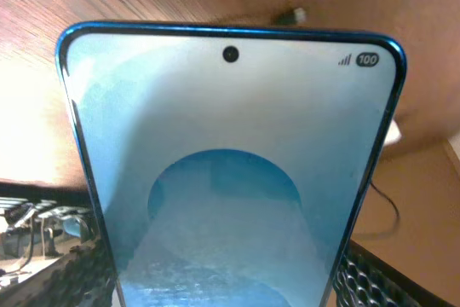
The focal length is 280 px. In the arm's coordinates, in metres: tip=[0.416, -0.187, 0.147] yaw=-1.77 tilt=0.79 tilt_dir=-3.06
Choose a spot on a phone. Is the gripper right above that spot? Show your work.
Phone: at (230, 118)
Where the gripper would land: (226, 252)
Offset right in the picture ≈ 0.008 m
Offset up in the picture ≈ 0.043 m
Picture right, in the arm's axes = (cos(yaw), sin(yaw)) = (cos(-1.77), sin(-1.77)) = (-0.198, -0.980)
Picture up, in the arm's axes = (-sin(yaw), cos(yaw)) = (0.980, -0.198)
Move = offset right * picture right + offset up * picture up = 0.008 * (-0.198, -0.980) + 0.043 * (0.980, -0.198) = (0.041, -0.016) m
Goal = tip + move = (0.416, -0.187) + (0.041, -0.016) = (0.457, -0.203) m
Length of the move = sqrt(0.041^2 + (-0.016)^2) = 0.044 m
Lined up (within 0.02 m)? 0.044 >= 0.02, so no
